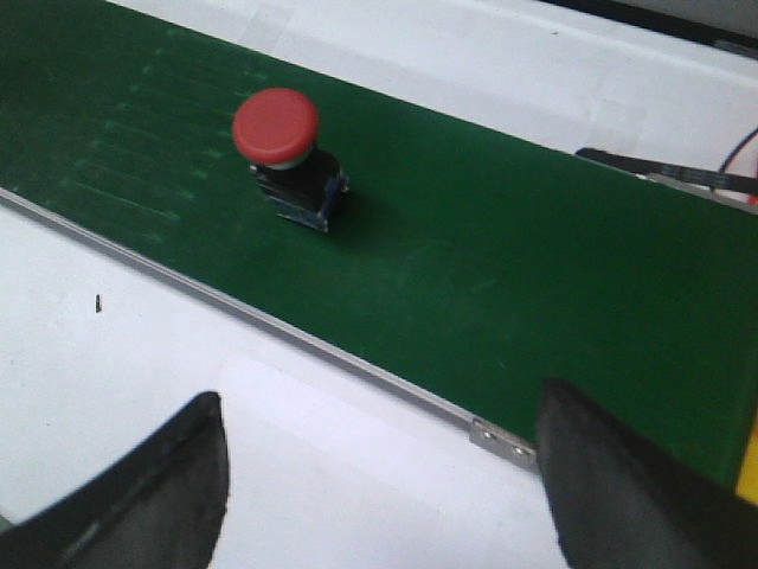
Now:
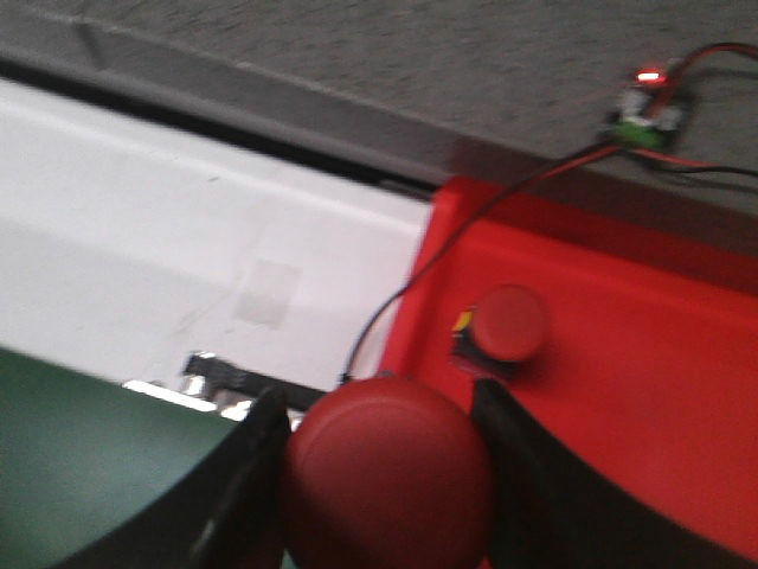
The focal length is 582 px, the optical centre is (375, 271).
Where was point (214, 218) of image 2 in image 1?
[559, 66]
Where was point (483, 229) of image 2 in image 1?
out of view
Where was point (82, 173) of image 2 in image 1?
[438, 27]
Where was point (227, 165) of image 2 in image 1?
[568, 23]
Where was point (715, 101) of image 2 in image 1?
out of view
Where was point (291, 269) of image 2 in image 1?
[636, 110]
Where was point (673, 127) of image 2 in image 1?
out of view
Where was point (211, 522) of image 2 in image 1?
on the gripper
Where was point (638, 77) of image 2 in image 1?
out of view
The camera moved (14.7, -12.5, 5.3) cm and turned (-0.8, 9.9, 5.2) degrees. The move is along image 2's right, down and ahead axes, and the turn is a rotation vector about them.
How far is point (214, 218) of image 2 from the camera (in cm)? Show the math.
In image 1: (559, 66)
Lens distortion: small
Without the rotation = (559, 66) rotated by (0.8, -9.9, -5.2) degrees = (435, 53)
Parallax in x = 435 - 214 = 221 px
Pixels from centre = 435 - 375 = 60 px
Depth = (focal length · move right - pixels from centre · move ahead) / parallax = (582 · 14.7 - 60 · 5.3) / 221 = (8555.4 - 318) / 221 = 8237.4 / 221 = 37.3 cm
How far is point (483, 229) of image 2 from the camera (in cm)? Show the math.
In image 1: out of view, so can't triangulate
Estimated depth ≈ 37.3 cm
